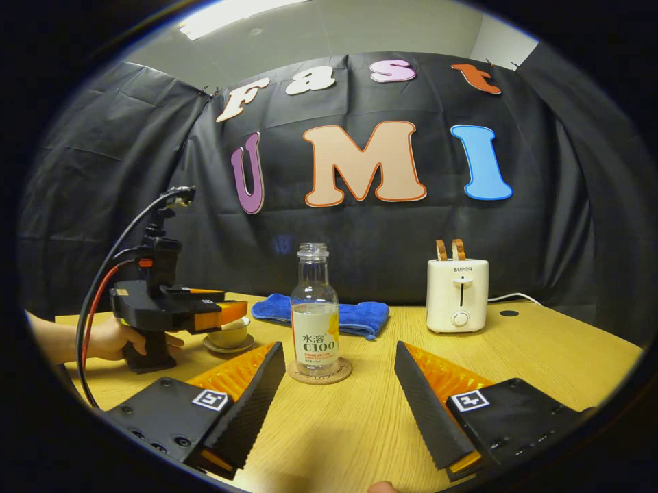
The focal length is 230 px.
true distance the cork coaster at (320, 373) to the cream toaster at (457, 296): 291 mm
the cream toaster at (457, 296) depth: 352 mm
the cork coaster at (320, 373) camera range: 255 mm
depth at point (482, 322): 336 mm
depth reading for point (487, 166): 494 mm
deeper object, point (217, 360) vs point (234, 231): Point (234, 231)
